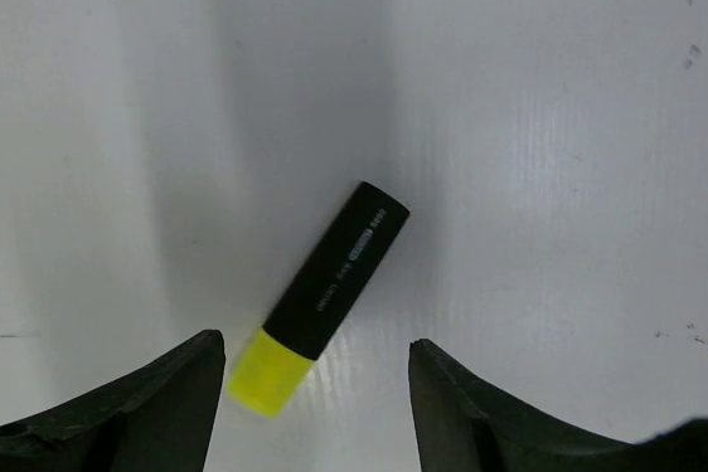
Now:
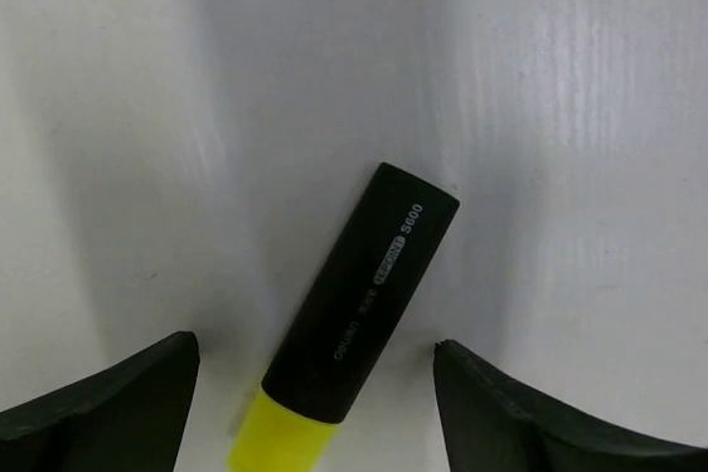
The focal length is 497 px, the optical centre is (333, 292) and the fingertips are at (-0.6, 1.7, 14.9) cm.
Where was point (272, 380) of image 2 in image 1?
[273, 323]
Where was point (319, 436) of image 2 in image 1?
[301, 368]
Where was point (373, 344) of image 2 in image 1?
[345, 302]
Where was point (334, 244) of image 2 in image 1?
[325, 232]
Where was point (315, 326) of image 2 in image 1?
[307, 285]
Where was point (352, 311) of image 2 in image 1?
[332, 277]
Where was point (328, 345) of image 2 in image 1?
[314, 300]
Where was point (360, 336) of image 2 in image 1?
[337, 295]
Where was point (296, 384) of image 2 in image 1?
[289, 328]
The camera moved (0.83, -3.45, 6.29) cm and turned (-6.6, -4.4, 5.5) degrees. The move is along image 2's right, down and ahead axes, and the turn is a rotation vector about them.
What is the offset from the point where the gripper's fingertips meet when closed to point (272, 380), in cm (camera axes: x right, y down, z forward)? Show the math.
Match in image 1: (273, 323)
Lens distortion: small
Without the rotation = (273, 323) rotated by (6.6, 4.4, -5.5) degrees = (312, 269)
Disparity in y = 269 − 380 = -111 px
Pixels from centre = 269 − 292 = -23 px
Depth = (focal length × move down − pixels from centre × move ahead) ÷ disparity = (497 × (-3.45) − (-23) × 6.29) ÷ (-111) = (-1714.65 − (-144.67)) ÷ (-111) = -1569.98 ÷ (-111) = 14.1 cm
Right of the camera = (x − centre x) × depth ÷ focal length = (272 − 333) × 14.1 ÷ 497 = -1.7 cm
Down from the camera = (y − centre y) × depth ÷ focal length = (380 − 292) × 14.1 ÷ 497 = 2.5 cm
Offset = (right, down, depth) − fingertips = (-1.7, 2.5, 14.1) − (-0.6, 1.7, 14.9) = (-1.1, 0.8, -0.8) cm
Between the fingers? yes
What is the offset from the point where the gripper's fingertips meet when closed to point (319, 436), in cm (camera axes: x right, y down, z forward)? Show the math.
Match in image 1: (301, 368)
Lens distortion: small
Without the rotation = (301, 368) rotated by (6.6, 4.4, -5.5) degrees = (344, 311)
Disparity in y = 311 − 436 = -125 px
Pixels from centre = 311 − 292 = 19 px
Depth = (focal length × move down − pixels from centre × move ahead) ÷ disparity = (497 × (-3.45) − 19 × 6.29) ÷ (-125) = (-1714.65 − 119.51) ÷ (-125) = -1834.16 ÷ (-125) = 14.7 cm
Right of the camera = (x − centre x) × depth ÷ focal length = (319 − 333) × 14.7 ÷ 497 = -0.4 cm
Down from the camera = (y − centre y) × depth ÷ focal length = (436 − 292) × 14.7 ÷ 497 = 4.3 cm
Offset = (right, down, depth) − fingertips = (-0.4, 4.3, 14.7) − (-0.6, 1.7, 14.9) = (0.2, 2.6, -0.2) cm
Between the fingers? maybe
